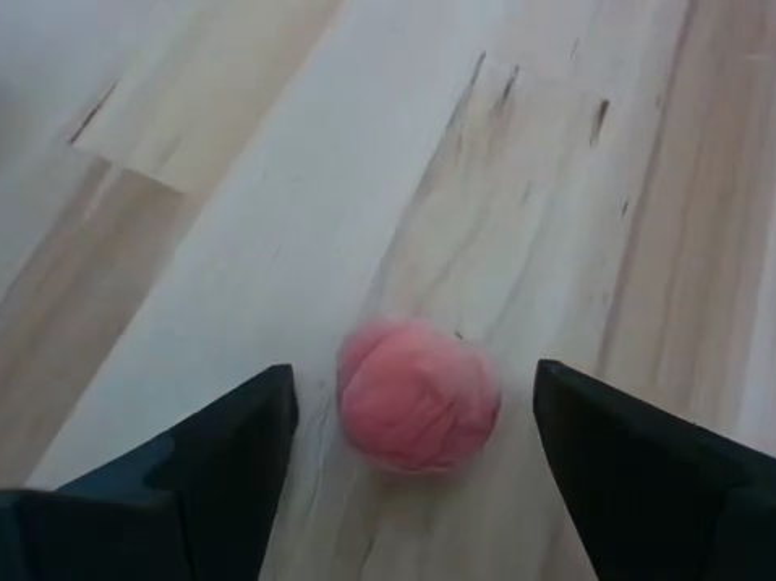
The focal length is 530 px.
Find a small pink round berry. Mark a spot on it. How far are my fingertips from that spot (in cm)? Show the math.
Where the fingertips would meet: at (410, 386), depth: about 11.0 cm
Small pink round berry: at (415, 395), depth: about 9.2 cm
Ahead = object depth - fingertip depth = 9.2 - 11.0 = -1.8 cm
Right of the fingertips: about -0.1 cm
Down from the fingertips: about -0.1 cm
Total distance = sqrt(ahead^2 + right^2 + down^2) = sqrt((-1.8)^2 + (-0.1)^2 + (-0.1)^2) = 1.8 cm
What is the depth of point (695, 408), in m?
0.116
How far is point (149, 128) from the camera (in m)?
0.132
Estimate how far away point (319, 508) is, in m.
0.103
